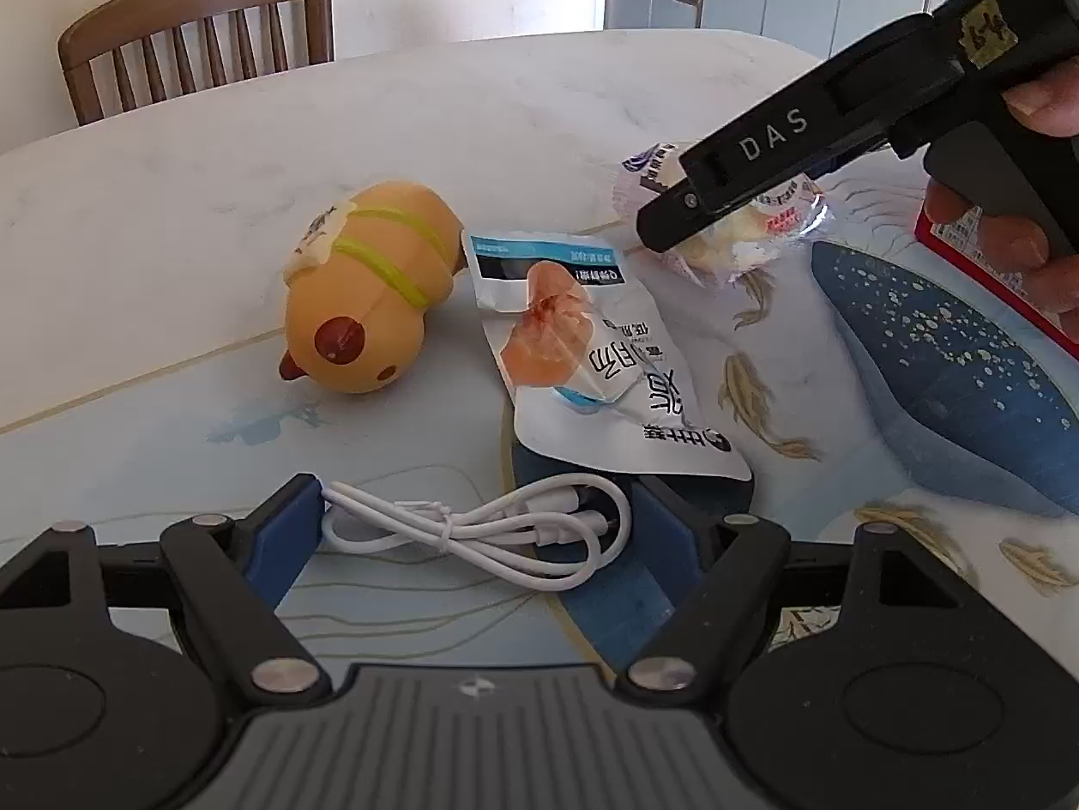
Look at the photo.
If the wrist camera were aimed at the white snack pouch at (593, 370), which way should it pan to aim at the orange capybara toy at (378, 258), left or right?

Left.

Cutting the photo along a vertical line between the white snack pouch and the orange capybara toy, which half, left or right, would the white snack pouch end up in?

Right.

